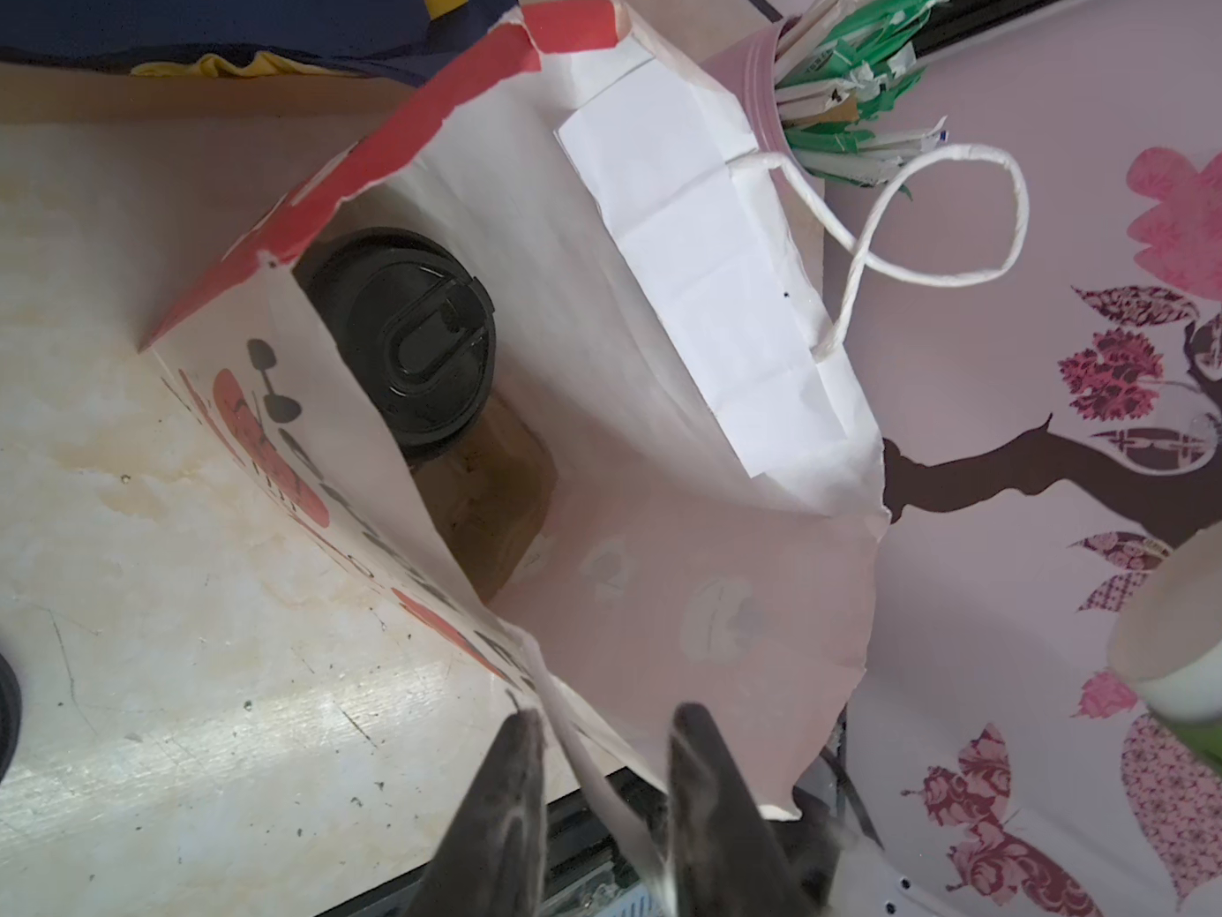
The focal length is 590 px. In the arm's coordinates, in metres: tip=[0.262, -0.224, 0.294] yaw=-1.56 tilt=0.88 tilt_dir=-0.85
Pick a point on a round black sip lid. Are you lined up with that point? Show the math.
Round black sip lid: pixel (401, 303)
Where the gripper would land, going straight down: (218, 541)
Offset right in the image ≈ 0.030 m
Offset up in the image ≈ 0.096 m
Image right, in the arm's axes = (cos(yaw), sin(yaw)) = (cos(-1.56), sin(-1.56)) = (0.011, -1.000)
Image up, in the arm's axes = (-sin(yaw), cos(yaw)) = (1.000, 0.011)
Move = offset right × image right + offset up × image up = 0.030 × (0.011, -1.000) + 0.096 × (1.000, 0.011) = (0.096, -0.029) m
Goal = tip + move = (0.262, -0.224) + (0.096, -0.029) = (0.358, -0.253) m
Length of the move = √(0.096² + (-0.029)²) = 0.100 m
Lined up (within 0.02 m)? 0.100 ≥ 0.02, so no
